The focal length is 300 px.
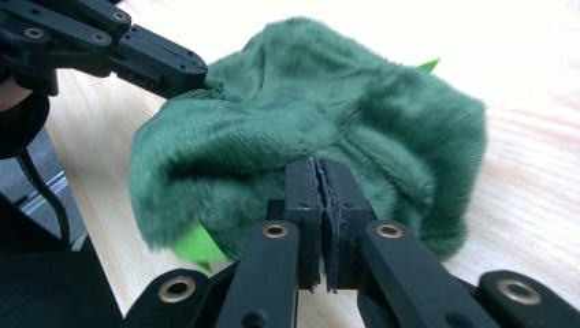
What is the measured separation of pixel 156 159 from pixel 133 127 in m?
0.184

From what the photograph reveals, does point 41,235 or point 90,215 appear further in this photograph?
point 41,235

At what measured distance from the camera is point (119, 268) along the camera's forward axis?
0.184 metres

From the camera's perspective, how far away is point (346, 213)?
0.249 feet

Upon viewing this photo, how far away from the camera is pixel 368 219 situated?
7.6 cm

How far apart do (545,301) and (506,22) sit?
238 mm

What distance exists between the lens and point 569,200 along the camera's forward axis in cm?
14.2

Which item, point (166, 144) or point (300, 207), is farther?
point (166, 144)

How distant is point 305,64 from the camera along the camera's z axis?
0.537 feet

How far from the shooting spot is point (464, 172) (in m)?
0.112

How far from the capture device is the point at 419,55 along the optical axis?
0.220 m

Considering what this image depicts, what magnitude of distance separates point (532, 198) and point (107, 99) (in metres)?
0.344

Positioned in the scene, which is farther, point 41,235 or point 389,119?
point 41,235

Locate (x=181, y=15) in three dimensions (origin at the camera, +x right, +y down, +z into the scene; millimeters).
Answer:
(-128, -178, 352)

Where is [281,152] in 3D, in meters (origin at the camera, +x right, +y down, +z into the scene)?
(-0.003, -0.005, 0.109)

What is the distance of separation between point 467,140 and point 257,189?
8.4 centimetres

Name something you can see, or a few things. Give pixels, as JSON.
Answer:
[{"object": "bright green tag", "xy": [194, 246]}]

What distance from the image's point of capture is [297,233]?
70 millimetres
